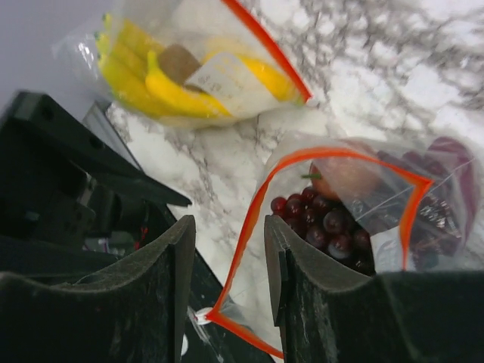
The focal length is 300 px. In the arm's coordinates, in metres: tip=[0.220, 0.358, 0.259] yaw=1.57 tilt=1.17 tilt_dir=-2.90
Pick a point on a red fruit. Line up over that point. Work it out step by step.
Red fruit: pixel (295, 207)
Where the gripper would land: (309, 233)
Offset right in the picture: about -0.018 m
Offset up in the picture: about 0.026 m
Picture right, in the arm's axes = (cos(yaw), sin(yaw)) = (cos(1.57), sin(1.57)) = (0.001, 1.000)
Picture up, in the arm's axes = (-sin(yaw), cos(yaw)) = (-1.000, 0.001)
Move = offset right * picture right + offset up * picture up = -0.018 * (0.001, 1.000) + 0.026 * (-1.000, 0.001) = (-0.026, -0.018) m
New position = tip + move = (0.220, 0.358) + (-0.026, -0.018) = (0.194, 0.340) m
Length of the move = sqrt((-0.026)^2 + (-0.018)^2) = 0.032 m
Already lined up (within 0.02 m)? 0.032 >= 0.02, so no
